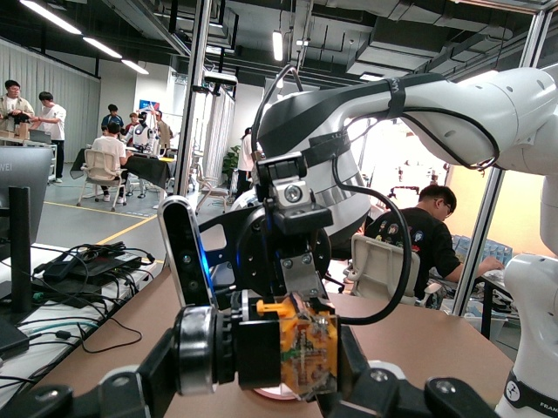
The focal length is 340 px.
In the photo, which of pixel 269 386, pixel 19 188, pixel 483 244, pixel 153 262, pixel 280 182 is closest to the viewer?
pixel 269 386

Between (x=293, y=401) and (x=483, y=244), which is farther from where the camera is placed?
(x=483, y=244)

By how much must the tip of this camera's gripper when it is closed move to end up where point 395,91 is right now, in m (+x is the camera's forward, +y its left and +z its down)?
(0.241, -0.147, -0.209)

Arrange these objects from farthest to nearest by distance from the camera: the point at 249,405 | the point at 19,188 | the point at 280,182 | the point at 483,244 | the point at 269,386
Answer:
the point at 483,244, the point at 19,188, the point at 249,405, the point at 280,182, the point at 269,386

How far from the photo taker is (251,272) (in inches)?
11.70

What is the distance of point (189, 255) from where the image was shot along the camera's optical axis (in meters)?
0.23

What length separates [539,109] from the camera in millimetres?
420

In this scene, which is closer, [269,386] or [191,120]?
[269,386]

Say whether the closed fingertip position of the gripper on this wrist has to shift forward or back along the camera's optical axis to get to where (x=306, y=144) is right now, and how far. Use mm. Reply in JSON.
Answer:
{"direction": "forward", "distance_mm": 221}

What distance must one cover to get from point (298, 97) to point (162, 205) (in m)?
0.23

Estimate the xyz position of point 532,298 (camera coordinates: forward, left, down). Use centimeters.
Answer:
(69.0, -51.7, 17.6)

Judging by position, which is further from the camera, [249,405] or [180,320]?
[249,405]

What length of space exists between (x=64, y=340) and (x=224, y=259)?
0.69 meters

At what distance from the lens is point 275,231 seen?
0.22 meters

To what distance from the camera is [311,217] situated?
192mm

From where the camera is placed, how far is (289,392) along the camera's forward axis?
741mm

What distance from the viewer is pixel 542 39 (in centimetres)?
124.0

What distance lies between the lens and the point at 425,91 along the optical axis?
408mm

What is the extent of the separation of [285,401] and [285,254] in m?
0.63

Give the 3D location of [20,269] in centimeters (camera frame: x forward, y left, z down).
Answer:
(83.2, 64.9, 14.1)

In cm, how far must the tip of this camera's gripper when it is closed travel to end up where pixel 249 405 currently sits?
63.2

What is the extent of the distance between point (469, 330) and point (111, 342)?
1201 millimetres

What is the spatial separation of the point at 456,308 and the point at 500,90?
4.053ft

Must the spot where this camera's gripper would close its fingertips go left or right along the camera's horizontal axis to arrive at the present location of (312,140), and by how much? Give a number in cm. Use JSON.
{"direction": "right", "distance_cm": 4.5}

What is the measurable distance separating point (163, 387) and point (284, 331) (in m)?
0.05

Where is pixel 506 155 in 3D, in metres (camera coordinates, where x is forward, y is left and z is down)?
(0.466, -0.314, -0.080)

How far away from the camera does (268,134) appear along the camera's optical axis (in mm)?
394
